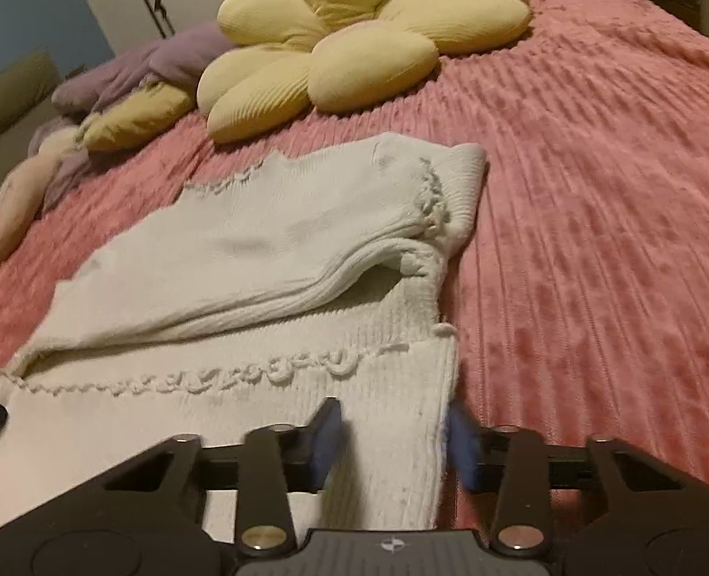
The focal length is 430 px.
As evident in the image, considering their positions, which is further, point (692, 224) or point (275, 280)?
point (275, 280)

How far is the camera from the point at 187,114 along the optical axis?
2.696 feet

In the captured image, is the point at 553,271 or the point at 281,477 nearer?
the point at 281,477

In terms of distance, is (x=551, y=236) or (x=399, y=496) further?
(x=551, y=236)

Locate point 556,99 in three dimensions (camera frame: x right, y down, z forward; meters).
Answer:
(0.159, -0.154, 0.303)

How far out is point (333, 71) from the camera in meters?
0.444

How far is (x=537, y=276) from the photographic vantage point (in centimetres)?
19.2

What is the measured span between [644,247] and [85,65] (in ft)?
9.059

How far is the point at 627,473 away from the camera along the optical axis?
70 mm

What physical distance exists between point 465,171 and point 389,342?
0.132 m

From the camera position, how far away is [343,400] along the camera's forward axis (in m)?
0.160

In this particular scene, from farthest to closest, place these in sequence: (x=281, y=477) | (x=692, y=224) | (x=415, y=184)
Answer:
(x=415, y=184) > (x=692, y=224) > (x=281, y=477)

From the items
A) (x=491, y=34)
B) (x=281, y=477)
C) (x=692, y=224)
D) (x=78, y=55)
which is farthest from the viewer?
(x=78, y=55)

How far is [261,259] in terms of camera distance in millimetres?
301

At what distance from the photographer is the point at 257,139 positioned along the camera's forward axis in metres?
0.505

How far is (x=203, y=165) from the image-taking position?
53.4cm

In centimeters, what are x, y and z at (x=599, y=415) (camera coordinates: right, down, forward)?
(8.7, 4.5, 13.4)

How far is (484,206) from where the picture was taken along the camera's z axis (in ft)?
0.822

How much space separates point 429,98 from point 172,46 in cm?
70.8

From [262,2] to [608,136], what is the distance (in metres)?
0.627

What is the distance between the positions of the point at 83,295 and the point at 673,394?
0.447 meters

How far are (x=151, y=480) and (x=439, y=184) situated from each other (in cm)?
22.7

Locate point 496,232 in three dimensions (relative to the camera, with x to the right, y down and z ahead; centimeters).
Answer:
(7.6, -3.0, 22.8)
